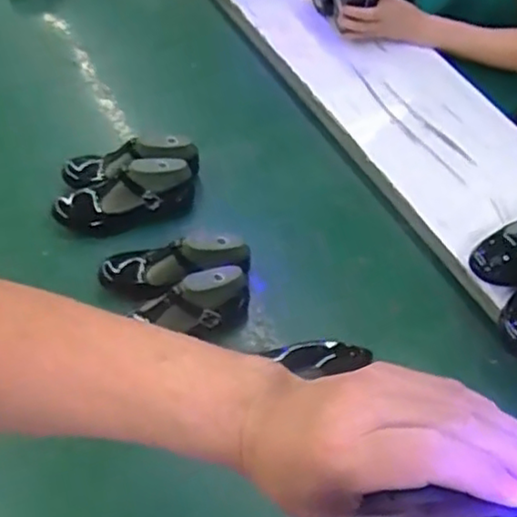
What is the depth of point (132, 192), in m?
0.937
